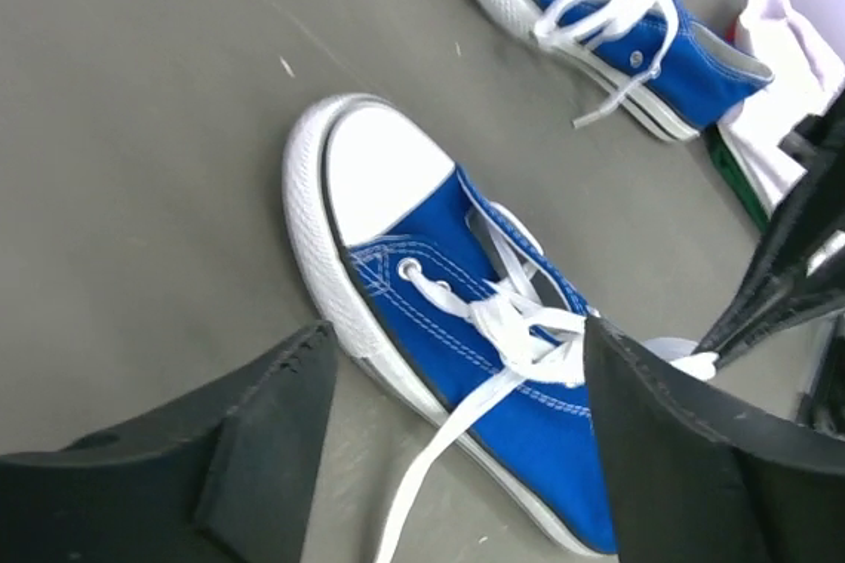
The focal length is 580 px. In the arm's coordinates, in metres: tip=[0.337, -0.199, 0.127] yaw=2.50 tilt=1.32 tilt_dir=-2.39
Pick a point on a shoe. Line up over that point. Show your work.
Shoe: pixel (441, 294)
Going straight down, the gripper lands at: (306, 393)
Gap right in the picture ≈ 0.038 m
Gap up in the picture ≈ 0.039 m
Picture right, in the arm's axes = (cos(yaw), sin(yaw)) = (cos(2.50), sin(2.50)) = (-0.801, 0.598)
Picture up, in the arm's axes = (-sin(yaw), cos(yaw)) = (-0.598, -0.801)
Move = gap right × picture right + gap up × picture up = 0.038 × (-0.801, 0.598) + 0.039 × (-0.598, -0.801) = (-0.054, -0.009) m
Goal = tip + move = (0.337, -0.199) + (-0.054, -0.009) = (0.283, -0.208) m
Length of the move = √((-0.054)² + (-0.009)²) = 0.055 m
Lined up before moving (within 0.02 m)? 0.055 ≥ 0.02, so no
